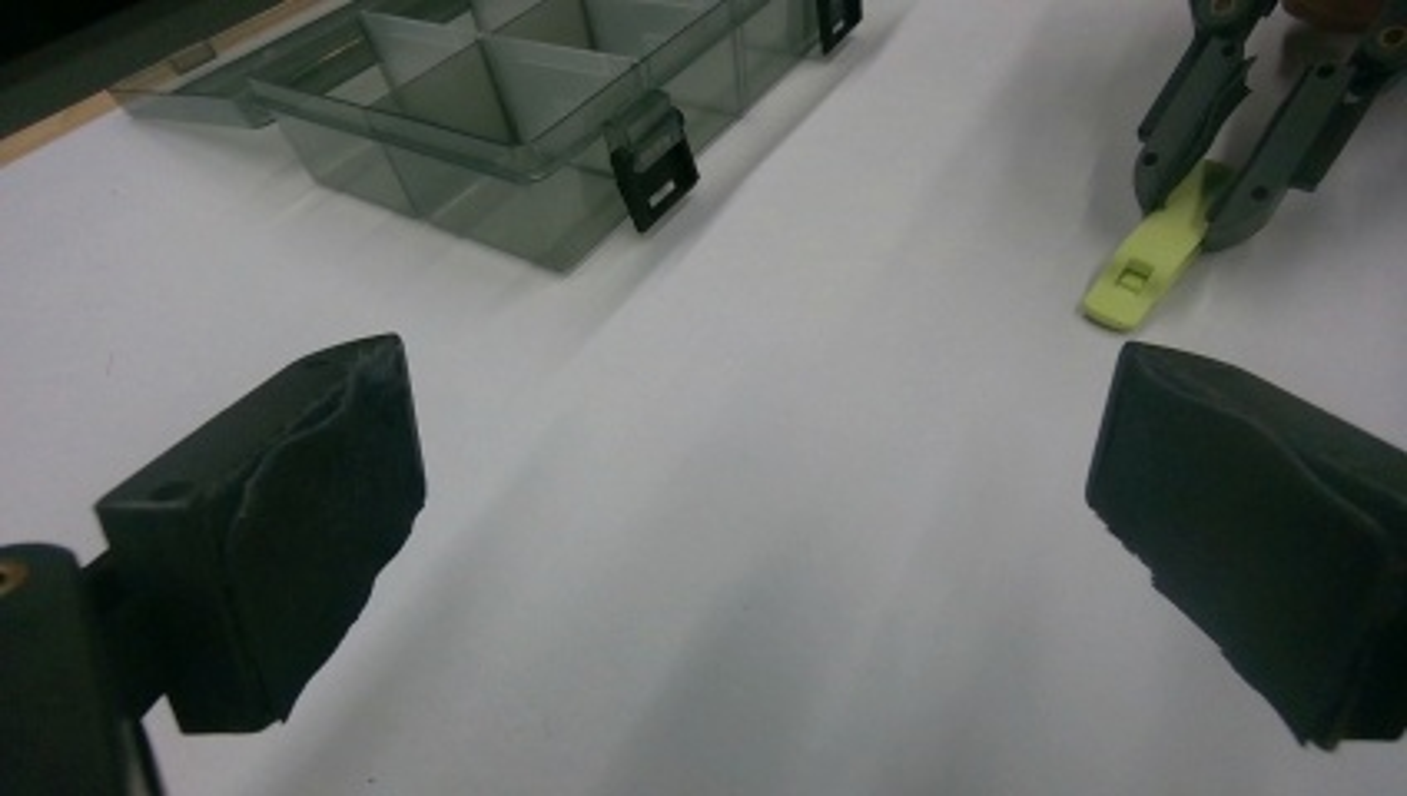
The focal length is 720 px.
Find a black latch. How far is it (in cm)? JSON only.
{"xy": [652, 157], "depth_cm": 20.0}
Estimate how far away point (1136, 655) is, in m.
0.120
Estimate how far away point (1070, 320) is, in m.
0.171
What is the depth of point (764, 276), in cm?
19.5
